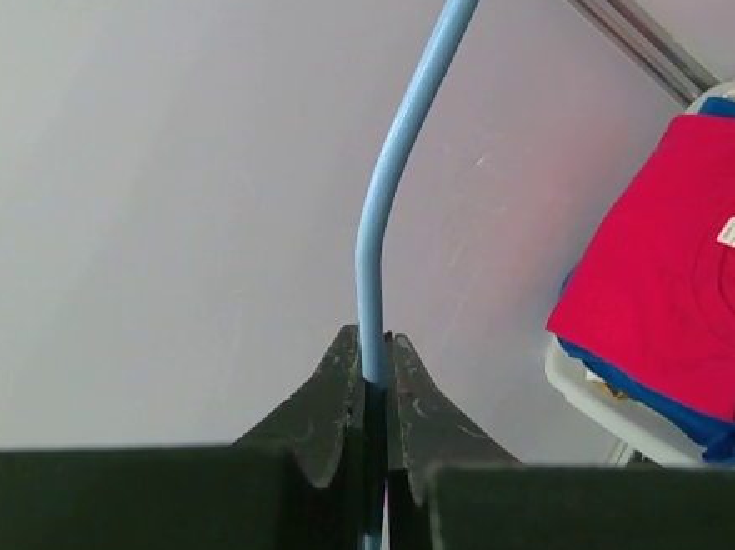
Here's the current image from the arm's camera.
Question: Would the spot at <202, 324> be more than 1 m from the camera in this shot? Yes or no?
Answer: No

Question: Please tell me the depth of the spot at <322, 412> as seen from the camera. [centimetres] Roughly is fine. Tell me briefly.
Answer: The depth of the spot at <322, 412> is 9 cm.

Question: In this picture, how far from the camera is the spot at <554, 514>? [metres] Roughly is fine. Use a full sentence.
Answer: From the lens, the spot at <554, 514> is about 0.03 m away.

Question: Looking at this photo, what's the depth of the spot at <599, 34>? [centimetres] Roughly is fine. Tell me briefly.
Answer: The depth of the spot at <599, 34> is 62 cm.

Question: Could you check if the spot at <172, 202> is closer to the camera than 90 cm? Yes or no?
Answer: Yes

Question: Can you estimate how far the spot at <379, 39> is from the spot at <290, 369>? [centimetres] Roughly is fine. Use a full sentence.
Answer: A straight line from the spot at <290, 369> to the spot at <379, 39> would be 30 cm long.

